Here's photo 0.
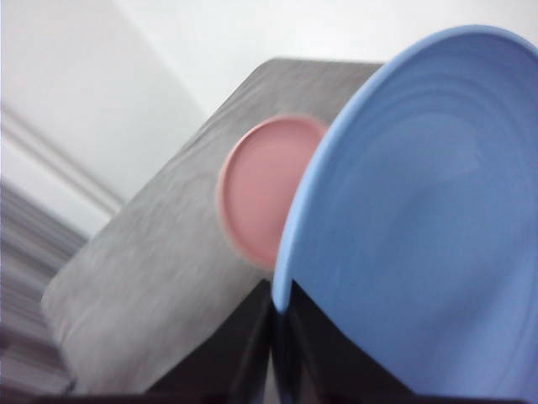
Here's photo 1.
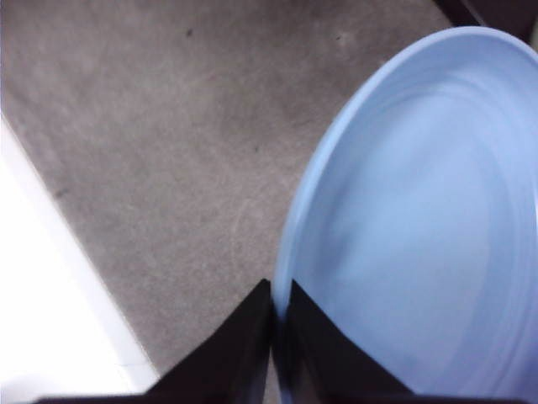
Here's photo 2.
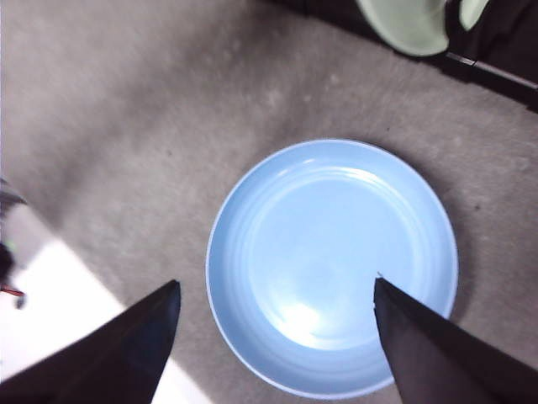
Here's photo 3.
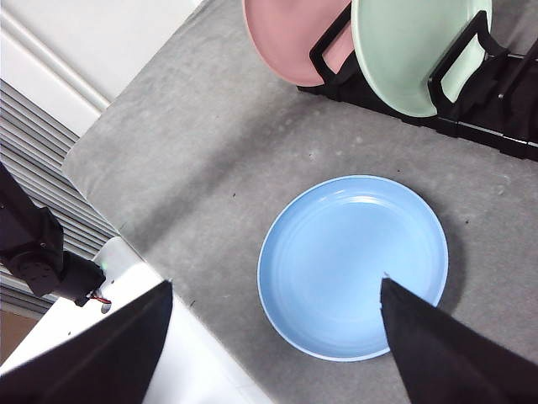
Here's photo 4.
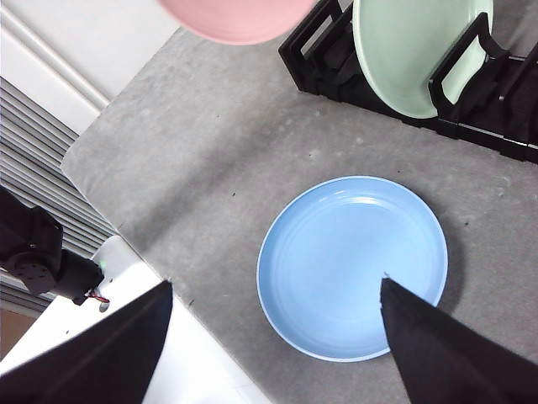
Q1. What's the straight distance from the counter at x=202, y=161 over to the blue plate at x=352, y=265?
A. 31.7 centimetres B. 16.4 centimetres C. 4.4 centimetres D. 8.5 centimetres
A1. A. 31.7 centimetres

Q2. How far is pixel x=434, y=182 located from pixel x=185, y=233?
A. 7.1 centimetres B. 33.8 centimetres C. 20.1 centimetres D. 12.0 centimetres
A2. B. 33.8 centimetres

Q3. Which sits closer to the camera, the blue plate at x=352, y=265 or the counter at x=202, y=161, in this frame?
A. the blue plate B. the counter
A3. A. the blue plate

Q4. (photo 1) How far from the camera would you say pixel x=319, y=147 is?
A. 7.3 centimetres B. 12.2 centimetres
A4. B. 12.2 centimetres

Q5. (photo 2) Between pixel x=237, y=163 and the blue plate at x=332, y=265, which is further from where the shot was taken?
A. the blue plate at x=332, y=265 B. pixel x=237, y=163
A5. B. pixel x=237, y=163

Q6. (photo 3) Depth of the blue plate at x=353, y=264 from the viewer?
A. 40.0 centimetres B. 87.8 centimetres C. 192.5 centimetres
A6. A. 40.0 centimetres

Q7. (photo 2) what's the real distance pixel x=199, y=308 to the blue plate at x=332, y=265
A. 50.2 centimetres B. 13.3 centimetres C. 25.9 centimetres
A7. B. 13.3 centimetres

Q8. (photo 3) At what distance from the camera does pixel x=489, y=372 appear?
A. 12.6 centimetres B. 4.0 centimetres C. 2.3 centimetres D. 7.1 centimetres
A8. D. 7.1 centimetres

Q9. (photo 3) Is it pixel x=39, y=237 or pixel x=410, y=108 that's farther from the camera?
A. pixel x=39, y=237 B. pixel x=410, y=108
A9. A. pixel x=39, y=237

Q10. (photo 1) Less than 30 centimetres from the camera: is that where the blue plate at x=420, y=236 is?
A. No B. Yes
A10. B. Yes

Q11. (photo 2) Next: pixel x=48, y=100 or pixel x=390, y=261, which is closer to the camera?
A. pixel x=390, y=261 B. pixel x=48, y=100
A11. A. pixel x=390, y=261

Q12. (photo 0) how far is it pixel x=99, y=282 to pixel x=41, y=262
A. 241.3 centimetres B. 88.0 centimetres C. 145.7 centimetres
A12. B. 88.0 centimetres

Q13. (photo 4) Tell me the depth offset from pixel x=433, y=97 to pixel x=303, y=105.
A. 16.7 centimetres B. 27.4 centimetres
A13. A. 16.7 centimetres

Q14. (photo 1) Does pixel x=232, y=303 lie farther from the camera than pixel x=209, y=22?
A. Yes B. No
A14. B. No

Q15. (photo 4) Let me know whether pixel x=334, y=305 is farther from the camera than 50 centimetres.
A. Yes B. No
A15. B. No

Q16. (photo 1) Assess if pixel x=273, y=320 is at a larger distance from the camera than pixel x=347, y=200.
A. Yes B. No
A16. B. No

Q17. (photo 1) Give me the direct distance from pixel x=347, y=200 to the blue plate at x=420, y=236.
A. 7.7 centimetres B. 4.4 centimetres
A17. B. 4.4 centimetres

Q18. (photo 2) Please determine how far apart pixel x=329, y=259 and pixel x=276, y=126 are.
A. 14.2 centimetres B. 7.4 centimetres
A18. A. 14.2 centimetres

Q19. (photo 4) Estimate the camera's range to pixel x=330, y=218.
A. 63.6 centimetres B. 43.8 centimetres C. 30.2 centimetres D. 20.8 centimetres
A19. B. 43.8 centimetres

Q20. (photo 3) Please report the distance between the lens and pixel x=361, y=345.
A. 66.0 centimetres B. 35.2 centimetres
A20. B. 35.2 centimetres

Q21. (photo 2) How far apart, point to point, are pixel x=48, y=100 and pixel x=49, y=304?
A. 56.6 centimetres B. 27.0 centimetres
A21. B. 27.0 centimetres

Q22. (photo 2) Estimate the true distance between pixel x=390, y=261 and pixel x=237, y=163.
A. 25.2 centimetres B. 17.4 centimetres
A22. B. 17.4 centimetres

